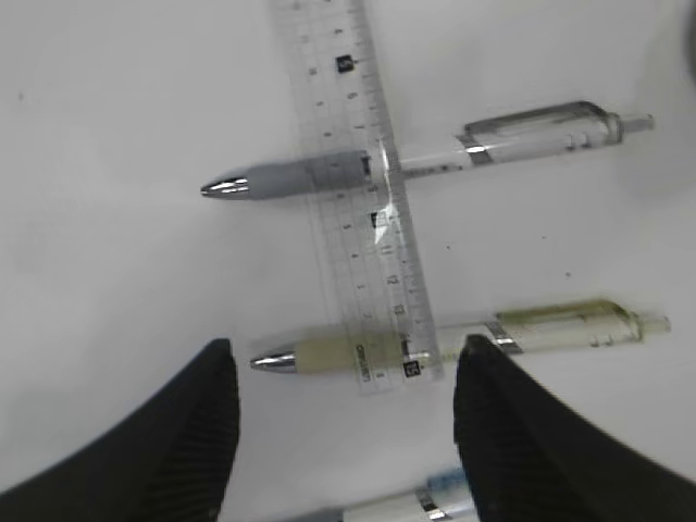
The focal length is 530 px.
Q: How far from the camera would you say the yellow pen @ (x=543, y=323) is? Answer in a sentence.
A: Measured from the camera, the yellow pen @ (x=543, y=323) is 191 millimetres away.
Q: Give me the depth of the ruler @ (x=348, y=163). Answer in a sentence.
A: As far as I can tell, the ruler @ (x=348, y=163) is 176 millimetres from the camera.
Q: what depth is the grey pen @ (x=305, y=175) at
Answer in a sentence.
A: Looking through the camera, the grey pen @ (x=305, y=175) is about 176 millimetres away.
Q: Can you tell how far the blue pen @ (x=435, y=502) is from the camera? Answer in a sentence.
A: From the viewpoint of this photo, the blue pen @ (x=435, y=502) is 203 millimetres away.
